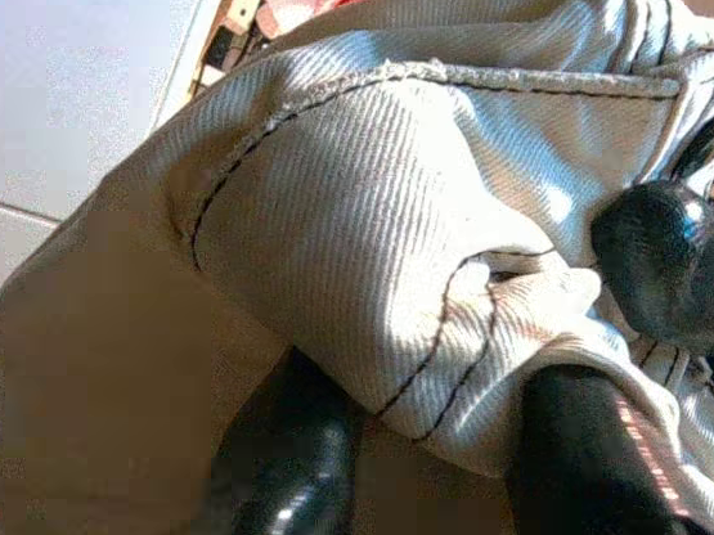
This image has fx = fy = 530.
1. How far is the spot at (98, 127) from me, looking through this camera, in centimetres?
approx. 28.5 centimetres
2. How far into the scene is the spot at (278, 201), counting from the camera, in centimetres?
approx. 6.6 centimetres
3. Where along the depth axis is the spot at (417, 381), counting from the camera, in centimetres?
approx. 6.2 centimetres
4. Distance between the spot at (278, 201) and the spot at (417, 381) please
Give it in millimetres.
approx. 28 millimetres
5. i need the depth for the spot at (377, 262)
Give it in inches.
approx. 2.4 inches
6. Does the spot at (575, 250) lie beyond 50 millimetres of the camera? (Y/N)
Y
